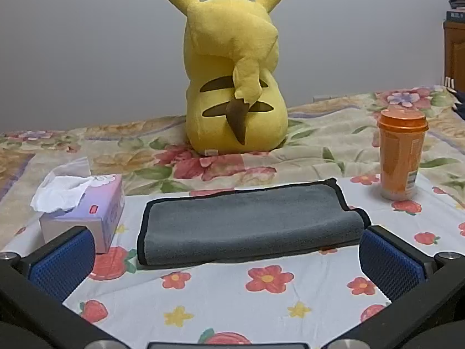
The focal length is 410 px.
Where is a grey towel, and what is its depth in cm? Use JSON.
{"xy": [298, 217], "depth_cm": 56.8}
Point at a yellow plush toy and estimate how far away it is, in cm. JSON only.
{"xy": [236, 109], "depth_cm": 86.3}
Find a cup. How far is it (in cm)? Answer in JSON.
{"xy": [402, 127], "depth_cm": 57.8}
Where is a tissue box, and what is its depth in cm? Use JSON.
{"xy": [102, 204], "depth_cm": 54.0}
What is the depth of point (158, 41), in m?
1.848
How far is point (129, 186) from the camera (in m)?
0.793
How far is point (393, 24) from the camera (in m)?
1.928
